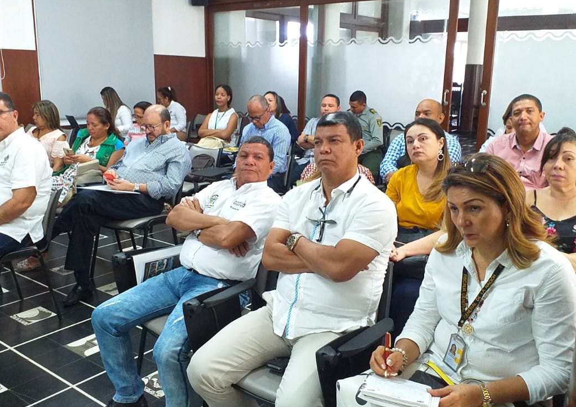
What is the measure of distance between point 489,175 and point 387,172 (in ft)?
7.74

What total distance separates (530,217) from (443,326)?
42 centimetres

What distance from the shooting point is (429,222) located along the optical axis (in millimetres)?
2736

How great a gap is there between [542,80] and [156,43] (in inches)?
201

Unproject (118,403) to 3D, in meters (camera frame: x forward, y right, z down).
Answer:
(2.29, -0.73, 0.86)

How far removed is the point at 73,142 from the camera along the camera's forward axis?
241 inches

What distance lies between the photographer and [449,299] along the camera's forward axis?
1594mm

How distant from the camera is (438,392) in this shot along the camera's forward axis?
1.36 meters

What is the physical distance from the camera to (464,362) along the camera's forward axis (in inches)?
60.0

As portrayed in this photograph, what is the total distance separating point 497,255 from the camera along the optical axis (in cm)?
152

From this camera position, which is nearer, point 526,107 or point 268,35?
point 526,107

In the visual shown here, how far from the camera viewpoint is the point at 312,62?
6.94m

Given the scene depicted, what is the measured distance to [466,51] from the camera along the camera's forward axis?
570cm

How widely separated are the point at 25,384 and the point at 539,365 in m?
2.32

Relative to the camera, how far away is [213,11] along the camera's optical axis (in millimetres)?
7905

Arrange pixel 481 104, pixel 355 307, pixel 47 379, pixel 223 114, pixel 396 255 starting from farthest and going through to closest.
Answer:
pixel 223 114
pixel 481 104
pixel 47 379
pixel 396 255
pixel 355 307

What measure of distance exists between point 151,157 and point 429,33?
11.9ft

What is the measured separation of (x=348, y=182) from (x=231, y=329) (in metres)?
0.70

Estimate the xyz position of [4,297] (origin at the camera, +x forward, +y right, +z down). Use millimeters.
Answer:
(3594, -1912, 632)

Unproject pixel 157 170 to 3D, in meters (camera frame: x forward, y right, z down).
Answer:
(3.83, -0.94, -0.23)

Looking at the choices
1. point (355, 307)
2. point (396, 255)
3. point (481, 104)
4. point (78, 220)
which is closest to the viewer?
point (355, 307)

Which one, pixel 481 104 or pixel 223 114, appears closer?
pixel 481 104

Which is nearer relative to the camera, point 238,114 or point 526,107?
point 526,107
